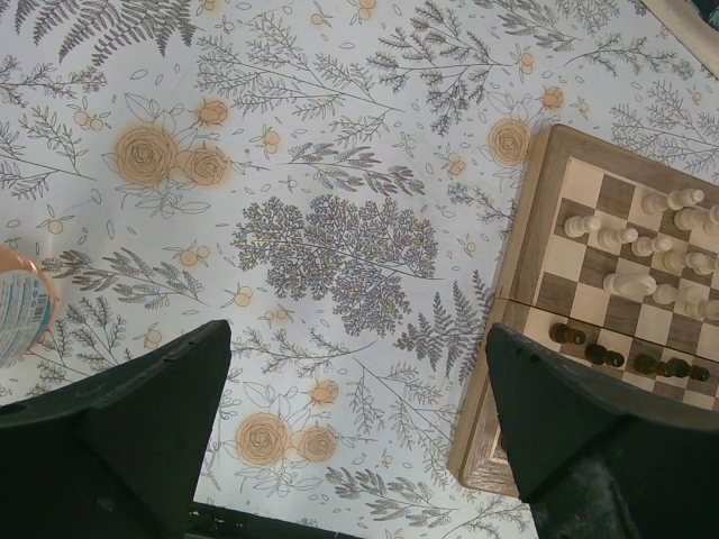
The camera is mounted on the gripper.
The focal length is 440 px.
> Does the floral cloth at 296,171 appear to the left of the jaws? (yes/no)
Yes.
> what side of the gripper is the pale orange bottle on, horizontally speaking, in this image?
Left.
> In the photo, does the dark pawn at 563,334 need to be moved right or left to come in line with the stationary gripper?
Left.
